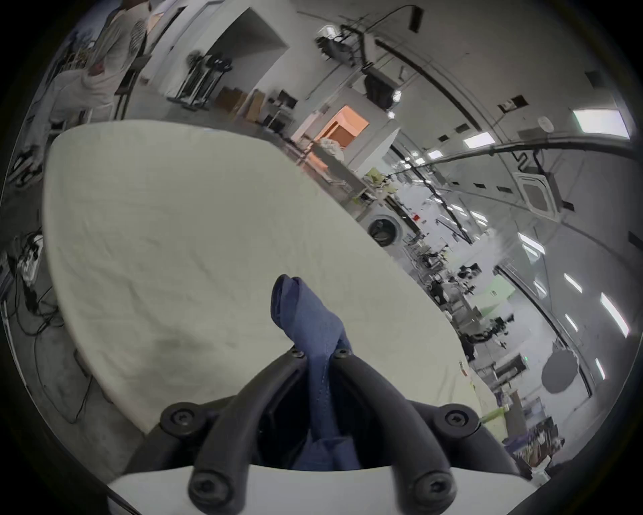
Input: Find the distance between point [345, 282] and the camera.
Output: About 51.3 centimetres from the camera.
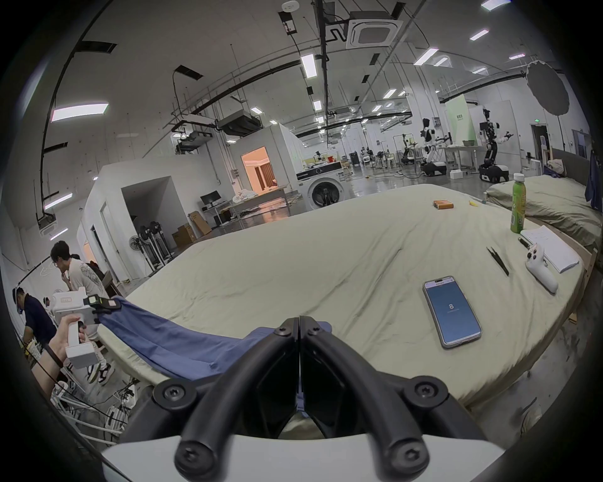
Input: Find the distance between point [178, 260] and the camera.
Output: About 112.3 centimetres from the camera.
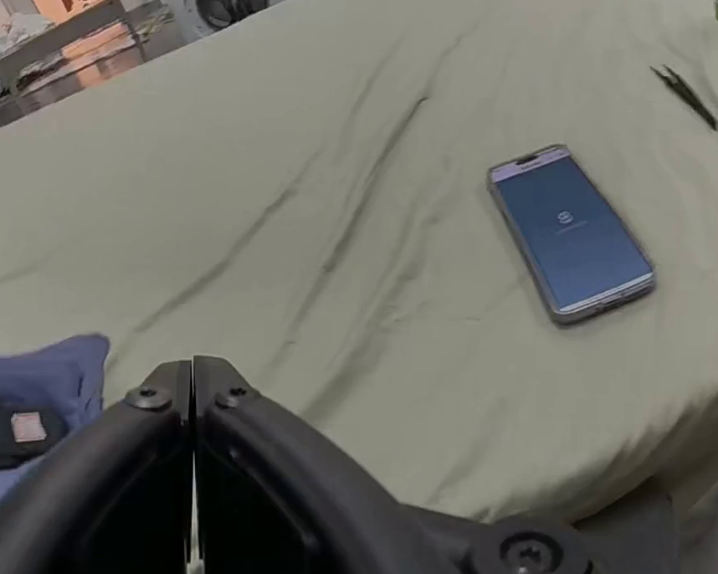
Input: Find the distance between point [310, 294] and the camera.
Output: About 35.0 centimetres from the camera.
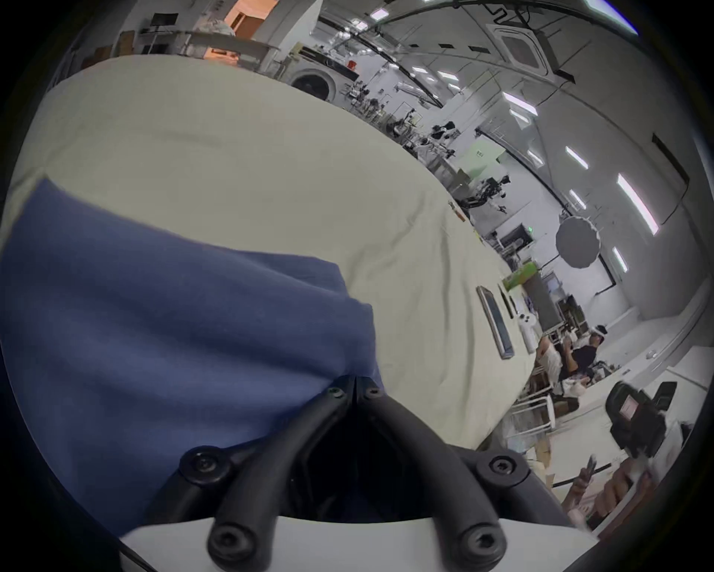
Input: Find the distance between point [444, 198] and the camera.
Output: About 78.9 centimetres from the camera.
